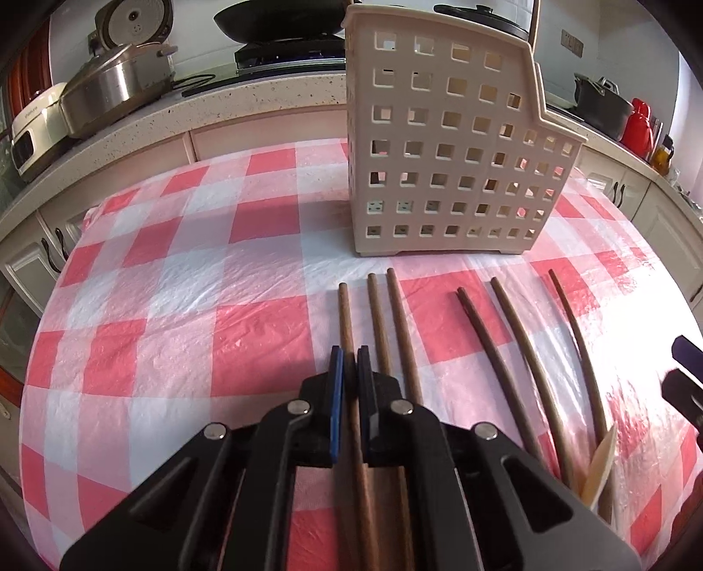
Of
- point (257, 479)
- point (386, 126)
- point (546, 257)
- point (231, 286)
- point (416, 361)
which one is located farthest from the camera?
point (546, 257)

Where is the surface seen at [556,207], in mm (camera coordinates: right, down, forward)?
(247, -98, 245)

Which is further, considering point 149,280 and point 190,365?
point 149,280

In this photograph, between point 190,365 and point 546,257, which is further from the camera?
point 546,257

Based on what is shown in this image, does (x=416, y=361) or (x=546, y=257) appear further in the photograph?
(x=546, y=257)

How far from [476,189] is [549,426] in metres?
0.14

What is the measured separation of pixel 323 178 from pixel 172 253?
0.516 ft

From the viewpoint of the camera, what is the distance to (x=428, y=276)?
0.17 meters

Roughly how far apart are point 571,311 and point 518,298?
0.05 metres

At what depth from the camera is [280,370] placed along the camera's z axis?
129 millimetres

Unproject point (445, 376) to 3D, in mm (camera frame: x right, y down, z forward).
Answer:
(48, 44, 127)

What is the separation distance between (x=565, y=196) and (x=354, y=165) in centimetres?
32.7

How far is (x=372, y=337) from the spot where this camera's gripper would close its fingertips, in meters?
0.02

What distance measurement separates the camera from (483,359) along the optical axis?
0.432ft

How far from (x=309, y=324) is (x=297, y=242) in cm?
6.9

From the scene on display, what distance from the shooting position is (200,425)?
107 millimetres

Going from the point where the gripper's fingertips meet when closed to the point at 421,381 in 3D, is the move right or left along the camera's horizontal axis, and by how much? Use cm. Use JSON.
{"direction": "right", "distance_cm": 3.5}

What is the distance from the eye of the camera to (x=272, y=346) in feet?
0.45

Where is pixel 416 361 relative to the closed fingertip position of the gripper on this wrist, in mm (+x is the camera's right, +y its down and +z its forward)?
(34, 2, 2)

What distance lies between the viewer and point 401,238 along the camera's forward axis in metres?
0.17

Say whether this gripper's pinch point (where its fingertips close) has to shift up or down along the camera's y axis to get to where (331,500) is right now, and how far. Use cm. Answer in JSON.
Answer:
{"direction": "down", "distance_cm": 5.5}

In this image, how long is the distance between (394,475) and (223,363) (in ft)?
0.33

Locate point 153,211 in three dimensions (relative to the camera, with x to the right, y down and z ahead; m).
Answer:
(-0.214, -0.084, 0.229)

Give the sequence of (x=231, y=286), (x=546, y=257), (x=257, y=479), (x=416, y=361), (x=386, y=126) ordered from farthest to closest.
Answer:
(x=546, y=257), (x=231, y=286), (x=416, y=361), (x=386, y=126), (x=257, y=479)

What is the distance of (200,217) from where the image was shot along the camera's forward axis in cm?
21.4

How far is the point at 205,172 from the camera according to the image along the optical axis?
0.28 m

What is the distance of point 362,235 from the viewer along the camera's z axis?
0.537 ft
